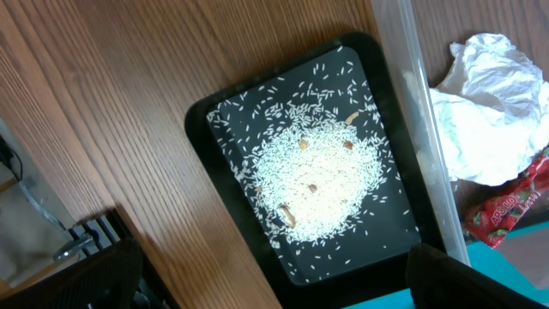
1. For this image, determine the depth of the spot at <479, 190>. Use millimeters. Roughly is fine. Digits only.
298
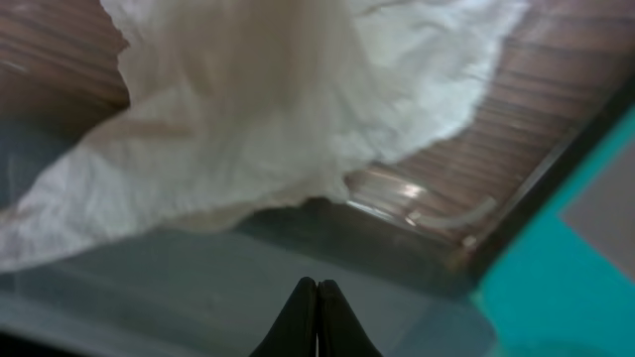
2. For this image, determine the depth of the spot at <20, 63>. Use millimeters. Roughly is fine. Digits only.
147
